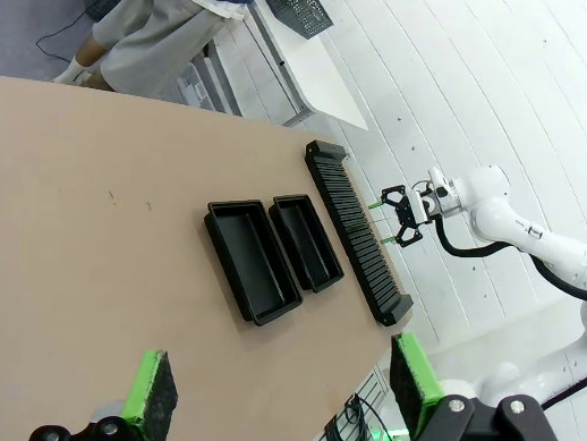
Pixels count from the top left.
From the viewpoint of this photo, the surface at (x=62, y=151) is 0.430 meters away.
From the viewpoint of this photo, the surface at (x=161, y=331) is 0.447 meters away.
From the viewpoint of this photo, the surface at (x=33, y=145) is 0.396 meters away.
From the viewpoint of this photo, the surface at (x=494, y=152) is 1.780 meters away.
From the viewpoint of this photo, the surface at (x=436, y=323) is 2.019 meters away.
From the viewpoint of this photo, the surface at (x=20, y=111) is 0.394 meters away.
